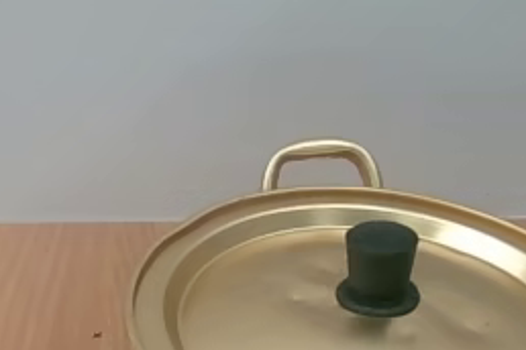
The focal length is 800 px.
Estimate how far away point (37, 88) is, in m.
0.44
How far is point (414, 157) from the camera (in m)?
0.46
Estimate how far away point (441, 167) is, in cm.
46.1
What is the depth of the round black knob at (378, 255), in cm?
26.7
